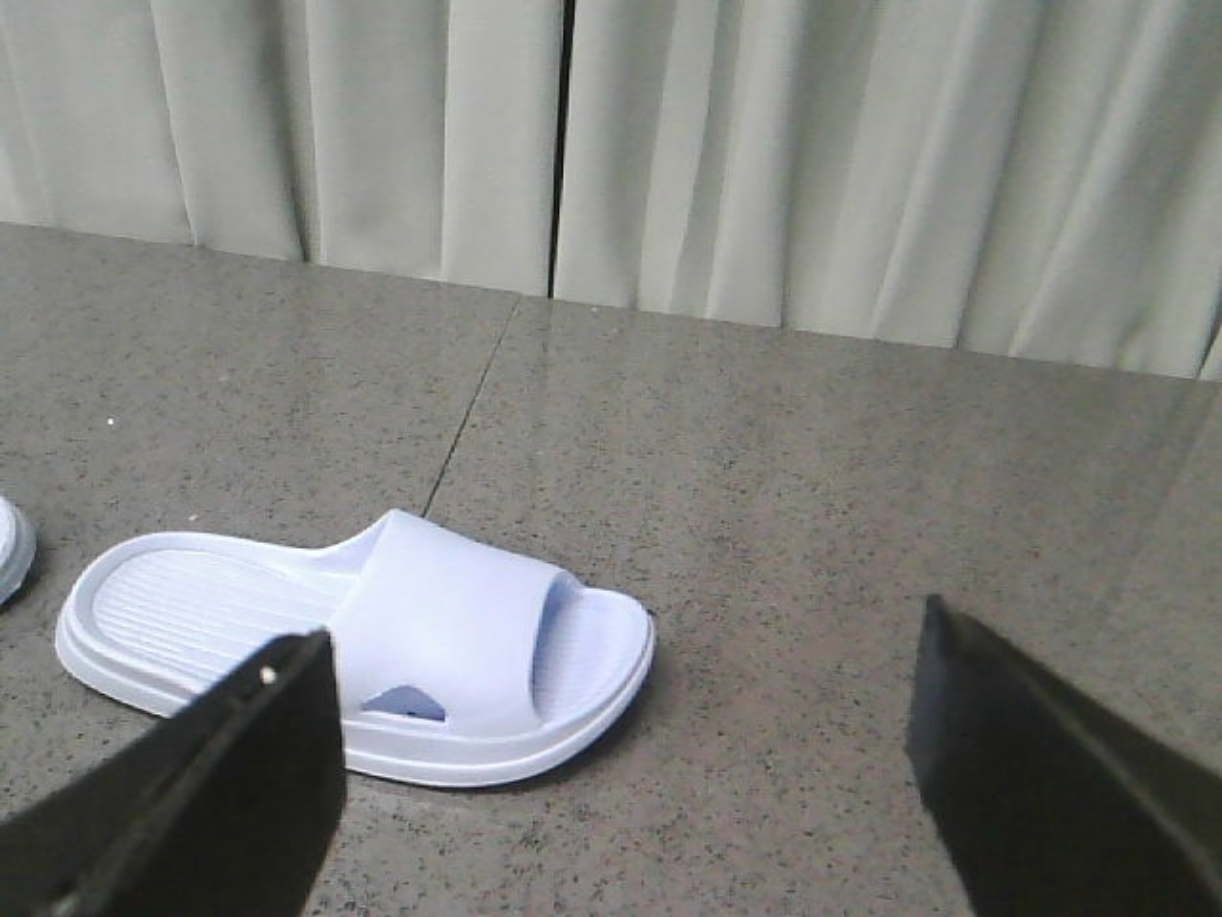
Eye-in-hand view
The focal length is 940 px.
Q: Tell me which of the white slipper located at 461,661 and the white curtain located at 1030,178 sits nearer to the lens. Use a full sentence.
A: Between the white curtain located at 1030,178 and the white slipper located at 461,661, the nearer to the camera turns out to be the white slipper.
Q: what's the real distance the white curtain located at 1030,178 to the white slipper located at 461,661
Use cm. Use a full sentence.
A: The straight-line distance between the white curtain located at 1030,178 and the white slipper located at 461,661 is 56.5 cm.
